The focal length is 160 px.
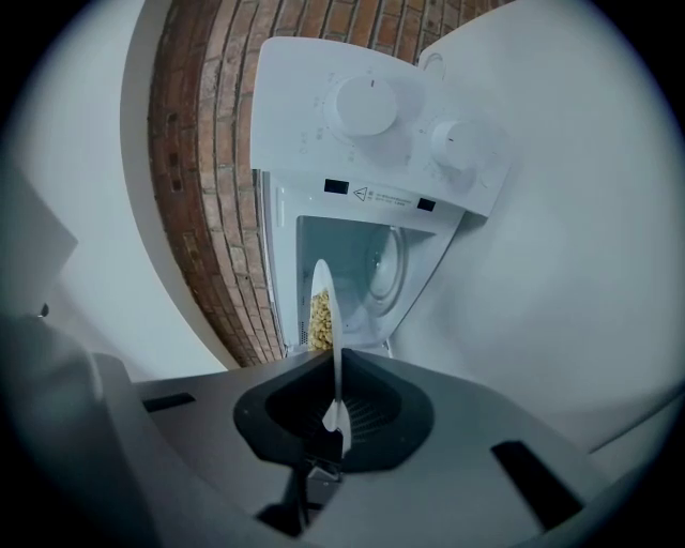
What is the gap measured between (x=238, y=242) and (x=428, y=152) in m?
0.543

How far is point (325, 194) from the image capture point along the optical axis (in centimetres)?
14.6

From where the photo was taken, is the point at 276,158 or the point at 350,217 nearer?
the point at 276,158

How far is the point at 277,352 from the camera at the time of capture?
0.932m

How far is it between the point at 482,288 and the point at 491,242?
2.32 inches

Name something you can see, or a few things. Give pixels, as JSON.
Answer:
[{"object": "plate", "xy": [326, 306]}]

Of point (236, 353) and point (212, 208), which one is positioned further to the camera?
point (236, 353)

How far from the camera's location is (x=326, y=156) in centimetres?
9.7

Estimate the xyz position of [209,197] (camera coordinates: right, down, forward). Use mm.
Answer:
(-382, -215, 361)

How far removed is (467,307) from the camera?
0.188m

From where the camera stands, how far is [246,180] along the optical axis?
0.359 m

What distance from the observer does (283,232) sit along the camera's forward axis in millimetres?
164

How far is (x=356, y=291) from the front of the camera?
19.30 inches

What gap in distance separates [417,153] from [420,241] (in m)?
0.148

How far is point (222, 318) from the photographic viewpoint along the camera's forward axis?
675 millimetres

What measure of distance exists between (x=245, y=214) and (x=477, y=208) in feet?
1.703

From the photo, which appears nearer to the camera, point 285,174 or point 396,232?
point 285,174

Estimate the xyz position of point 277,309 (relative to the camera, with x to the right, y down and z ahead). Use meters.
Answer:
(-0.101, 0.059, 0.239)
